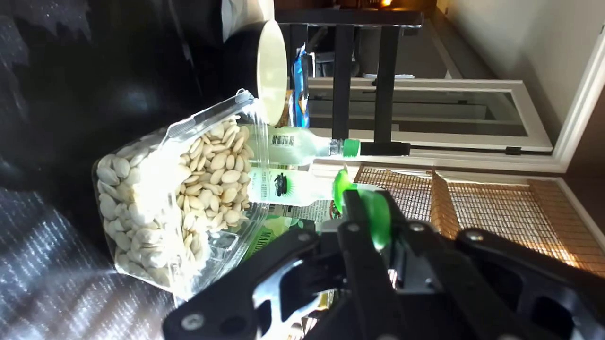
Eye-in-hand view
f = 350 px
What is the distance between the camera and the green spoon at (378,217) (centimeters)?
About 14.5 cm

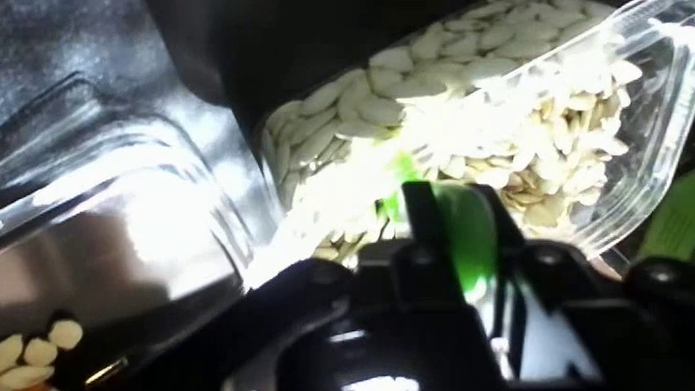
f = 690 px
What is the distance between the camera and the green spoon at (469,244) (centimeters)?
About 14.9 cm

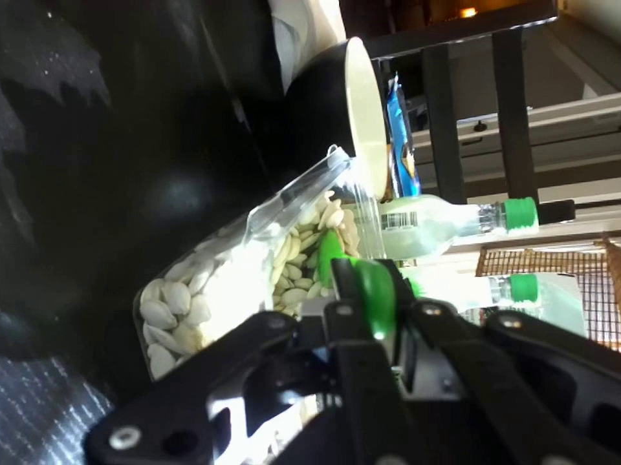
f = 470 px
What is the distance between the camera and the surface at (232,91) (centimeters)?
About 29.1 cm

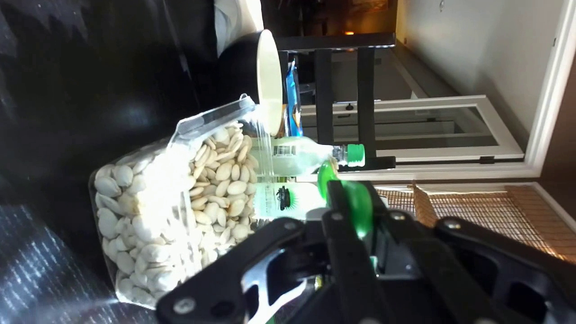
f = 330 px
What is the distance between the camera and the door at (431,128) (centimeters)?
About 326.0 cm

